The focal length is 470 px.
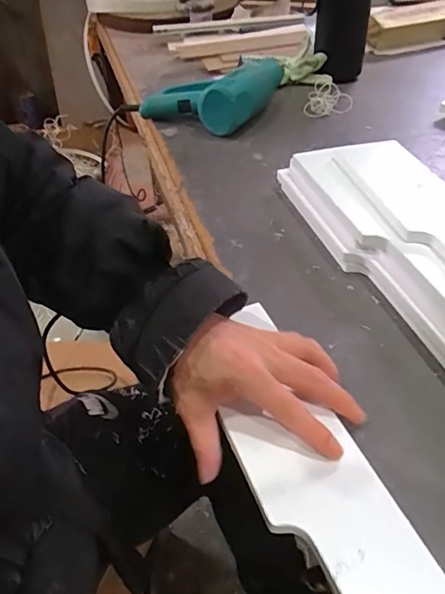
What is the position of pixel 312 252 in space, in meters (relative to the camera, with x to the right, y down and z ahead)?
(0.101, -0.050, 0.528)

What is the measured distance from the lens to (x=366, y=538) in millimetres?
287

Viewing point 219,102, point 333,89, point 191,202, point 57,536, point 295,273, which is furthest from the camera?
point 333,89

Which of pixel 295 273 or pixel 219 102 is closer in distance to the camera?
pixel 295 273

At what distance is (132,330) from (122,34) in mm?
1125

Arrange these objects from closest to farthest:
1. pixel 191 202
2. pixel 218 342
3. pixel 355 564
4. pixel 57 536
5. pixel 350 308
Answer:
1. pixel 355 564
2. pixel 218 342
3. pixel 57 536
4. pixel 350 308
5. pixel 191 202

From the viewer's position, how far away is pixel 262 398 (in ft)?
1.065

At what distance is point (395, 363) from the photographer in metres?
0.407

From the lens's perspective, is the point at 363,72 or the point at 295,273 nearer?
the point at 295,273

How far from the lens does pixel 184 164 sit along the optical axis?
688 mm

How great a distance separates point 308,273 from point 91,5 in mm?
1198

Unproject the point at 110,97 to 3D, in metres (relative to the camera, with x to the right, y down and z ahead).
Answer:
(-0.374, -0.666, 1.565)

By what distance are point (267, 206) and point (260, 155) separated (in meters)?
0.147

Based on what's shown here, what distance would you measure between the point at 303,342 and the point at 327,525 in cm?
13.1

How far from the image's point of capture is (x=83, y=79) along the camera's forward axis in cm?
217.0

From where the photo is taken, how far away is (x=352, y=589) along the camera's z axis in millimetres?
268

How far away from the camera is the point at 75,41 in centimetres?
206.2

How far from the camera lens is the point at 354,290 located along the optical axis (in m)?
0.479

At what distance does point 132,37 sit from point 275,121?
22.66 inches

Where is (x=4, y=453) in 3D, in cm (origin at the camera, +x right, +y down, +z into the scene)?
(-11.5, 8.2, 24.6)

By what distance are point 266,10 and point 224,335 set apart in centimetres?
108.5

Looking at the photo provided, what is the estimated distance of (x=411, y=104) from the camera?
852 millimetres

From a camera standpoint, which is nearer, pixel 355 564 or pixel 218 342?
pixel 355 564
